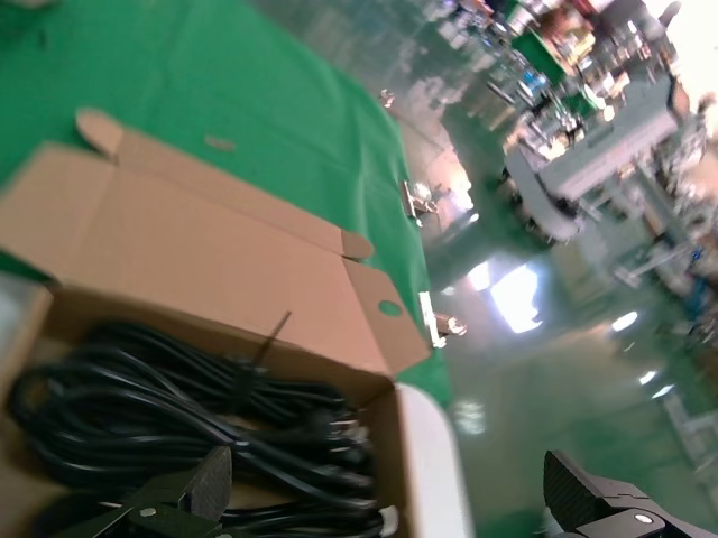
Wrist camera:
1. Need the farther of the point at 700,49 and the point at 219,123 from the camera.
The point at 700,49
2. Need the farther of the point at 487,55 and the point at 132,35 from the camera.
The point at 487,55
3. Need the farther of the point at 341,425 and the point at 518,212 from the camera.
The point at 518,212
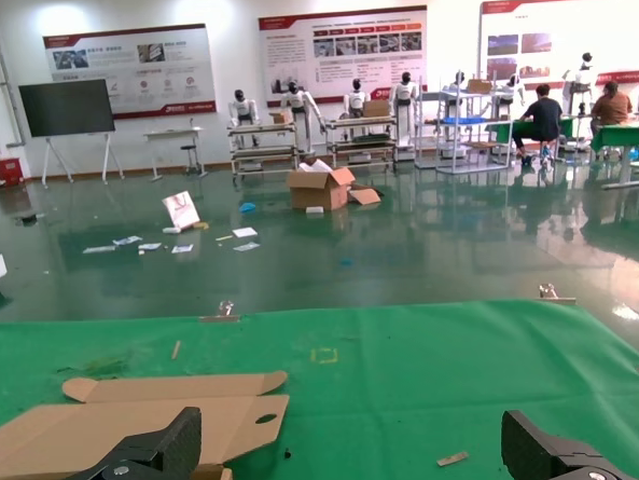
4. Need the farther of the point at 310,251 and the point at 46,386 from the camera.
The point at 310,251
5. Need the farther of the point at 381,249 and the point at 505,329 from the camera.
The point at 381,249
6. Need the farther of the point at 276,140 and the point at 61,208 from the camera.
The point at 276,140
